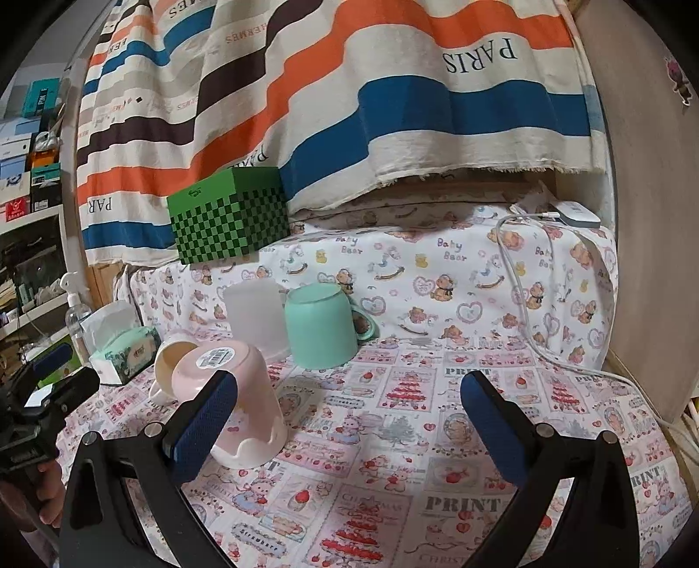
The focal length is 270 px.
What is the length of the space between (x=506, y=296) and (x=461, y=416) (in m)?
0.174

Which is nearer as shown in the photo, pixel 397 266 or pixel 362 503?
pixel 362 503

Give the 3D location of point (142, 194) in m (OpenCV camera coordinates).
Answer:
(-0.451, -0.217, 0.426)

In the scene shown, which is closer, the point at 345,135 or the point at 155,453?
the point at 155,453

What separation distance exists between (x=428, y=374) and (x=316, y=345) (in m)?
0.136

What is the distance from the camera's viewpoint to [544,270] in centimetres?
28.0

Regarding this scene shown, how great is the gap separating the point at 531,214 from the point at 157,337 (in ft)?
2.175

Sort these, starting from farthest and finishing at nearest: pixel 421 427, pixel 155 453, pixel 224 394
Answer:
pixel 421 427 → pixel 224 394 → pixel 155 453

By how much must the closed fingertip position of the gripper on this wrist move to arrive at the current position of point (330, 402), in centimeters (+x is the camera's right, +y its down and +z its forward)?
(-2.1, 7.6, 13.6)

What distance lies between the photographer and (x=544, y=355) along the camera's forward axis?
26.6 cm

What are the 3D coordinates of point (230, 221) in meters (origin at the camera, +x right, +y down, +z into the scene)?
(-0.176, -0.108, 0.360)

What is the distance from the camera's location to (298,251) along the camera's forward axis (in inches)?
14.55

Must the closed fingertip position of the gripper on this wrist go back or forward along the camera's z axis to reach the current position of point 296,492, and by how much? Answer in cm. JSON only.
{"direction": "forward", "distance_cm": 3.2}

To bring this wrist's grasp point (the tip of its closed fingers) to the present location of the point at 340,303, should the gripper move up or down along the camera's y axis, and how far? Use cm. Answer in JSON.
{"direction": "up", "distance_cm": 2.6}

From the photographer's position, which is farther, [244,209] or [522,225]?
[244,209]

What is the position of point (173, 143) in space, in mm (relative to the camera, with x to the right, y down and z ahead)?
(-396, -341, 436)

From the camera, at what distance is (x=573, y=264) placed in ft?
0.837

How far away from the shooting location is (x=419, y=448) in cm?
19.0

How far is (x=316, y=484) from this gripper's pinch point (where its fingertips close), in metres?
0.119

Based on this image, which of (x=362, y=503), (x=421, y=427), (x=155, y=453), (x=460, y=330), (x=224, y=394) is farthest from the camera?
(x=460, y=330)

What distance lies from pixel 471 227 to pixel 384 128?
15.8cm

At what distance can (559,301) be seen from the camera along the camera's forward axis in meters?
0.265

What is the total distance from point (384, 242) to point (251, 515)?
0.322 m

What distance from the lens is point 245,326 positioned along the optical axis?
35.6cm

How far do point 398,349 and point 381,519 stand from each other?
0.233 metres

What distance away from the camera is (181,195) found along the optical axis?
1.200 ft

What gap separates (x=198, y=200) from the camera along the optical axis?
1.182 feet
